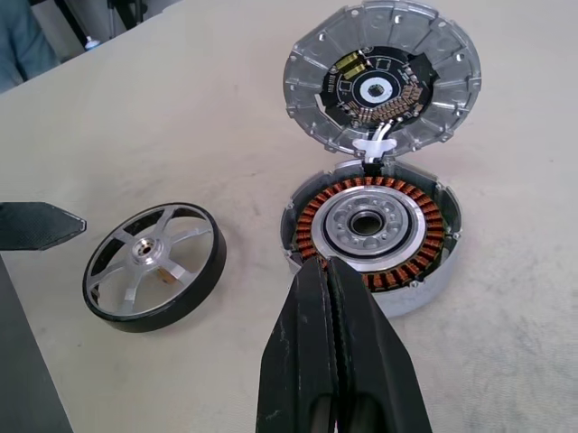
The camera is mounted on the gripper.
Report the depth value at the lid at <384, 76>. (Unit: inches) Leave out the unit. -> 6.4
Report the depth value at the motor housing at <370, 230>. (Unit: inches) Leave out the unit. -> 7.2
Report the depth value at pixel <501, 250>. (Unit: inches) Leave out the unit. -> 7.1
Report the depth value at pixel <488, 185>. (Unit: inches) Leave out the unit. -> 8.4
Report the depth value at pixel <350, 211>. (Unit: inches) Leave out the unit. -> 7.4
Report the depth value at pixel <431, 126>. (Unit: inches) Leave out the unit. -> 7.0
